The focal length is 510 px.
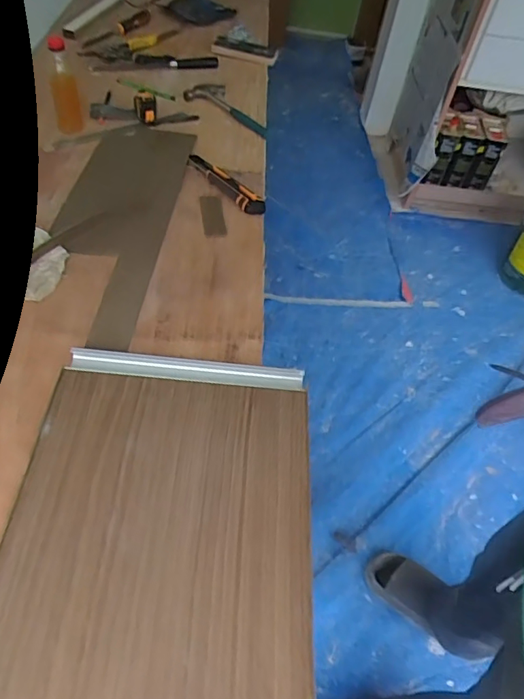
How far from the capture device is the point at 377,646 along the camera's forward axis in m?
1.073

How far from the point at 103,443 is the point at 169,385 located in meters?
0.113

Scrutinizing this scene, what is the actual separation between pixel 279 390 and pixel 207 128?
2.434 feet

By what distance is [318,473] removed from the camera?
1.316 m

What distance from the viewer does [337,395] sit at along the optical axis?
145.3cm

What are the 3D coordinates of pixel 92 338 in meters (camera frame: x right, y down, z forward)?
(-0.247, -0.015, 0.746)

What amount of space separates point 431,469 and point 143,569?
0.996 meters

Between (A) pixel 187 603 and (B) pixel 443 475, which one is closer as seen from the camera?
(A) pixel 187 603

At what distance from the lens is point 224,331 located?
2.554 ft

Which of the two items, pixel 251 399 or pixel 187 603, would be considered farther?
pixel 251 399

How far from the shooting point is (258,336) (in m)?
0.772

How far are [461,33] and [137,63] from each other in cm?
103.2

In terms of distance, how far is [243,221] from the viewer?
3.048 ft

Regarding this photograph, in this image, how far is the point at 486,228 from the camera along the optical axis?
6.552 feet

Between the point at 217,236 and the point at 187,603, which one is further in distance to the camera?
the point at 217,236

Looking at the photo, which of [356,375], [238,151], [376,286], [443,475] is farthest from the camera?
[376,286]

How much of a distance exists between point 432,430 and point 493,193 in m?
1.109

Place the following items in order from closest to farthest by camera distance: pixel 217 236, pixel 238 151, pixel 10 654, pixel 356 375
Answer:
1. pixel 10 654
2. pixel 217 236
3. pixel 238 151
4. pixel 356 375

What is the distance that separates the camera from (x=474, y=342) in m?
1.636

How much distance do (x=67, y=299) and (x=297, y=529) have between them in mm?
480

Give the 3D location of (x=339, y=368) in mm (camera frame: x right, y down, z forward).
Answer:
(229, 55, 1517)

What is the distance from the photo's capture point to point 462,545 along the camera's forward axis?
1221 millimetres

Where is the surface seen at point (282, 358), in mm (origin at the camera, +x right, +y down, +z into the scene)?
(62, 29, 1596)
